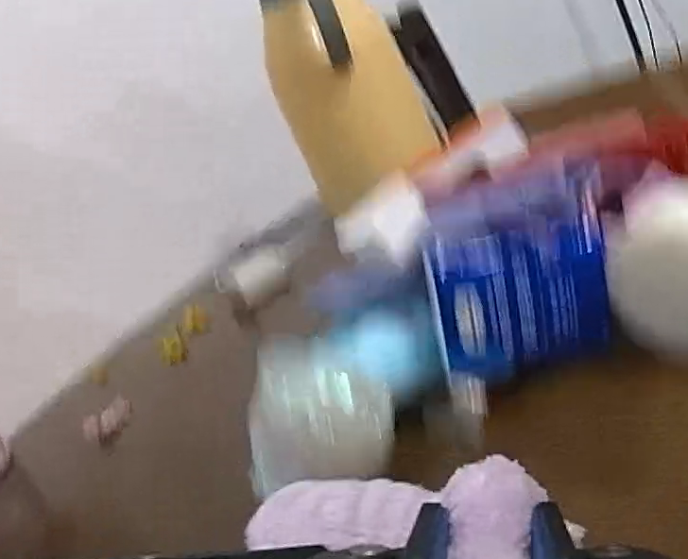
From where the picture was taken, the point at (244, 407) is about forty-three centimetres away.
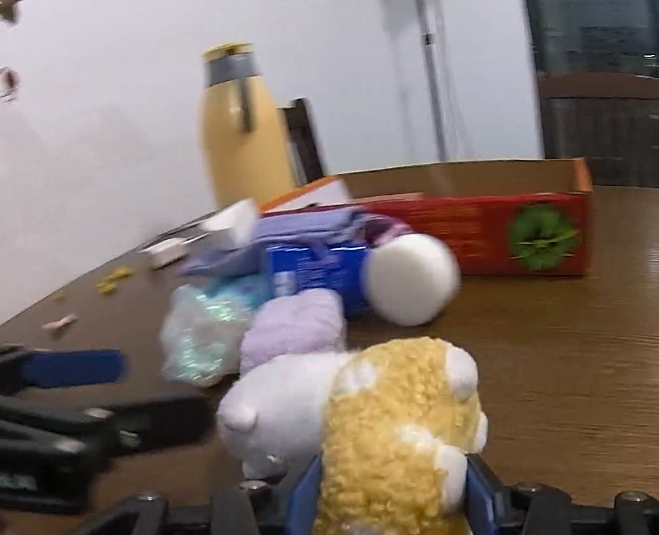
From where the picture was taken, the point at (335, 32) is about one hundred sixty centimetres away.
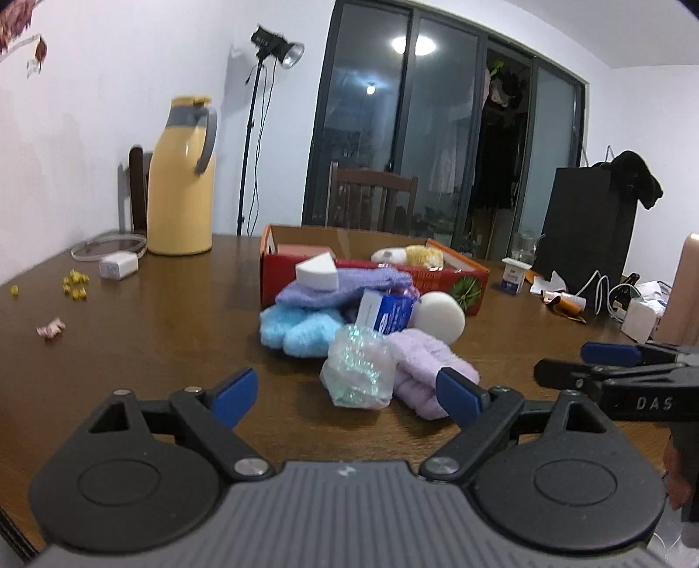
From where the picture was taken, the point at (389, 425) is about twenty-three centimetres away.
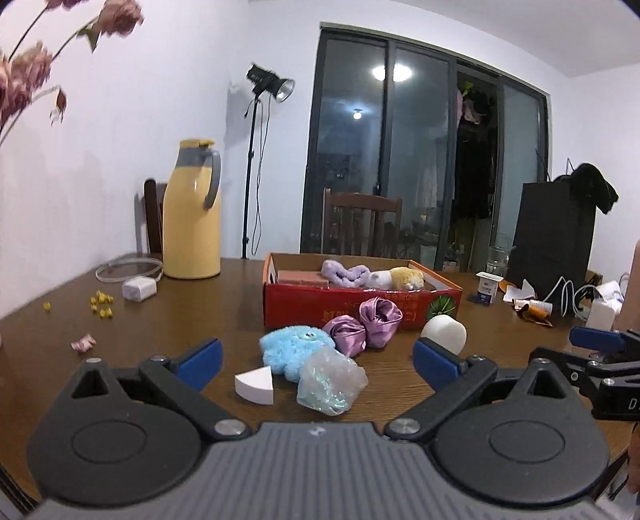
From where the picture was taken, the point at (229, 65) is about one hundred sixty-three centimetres away.
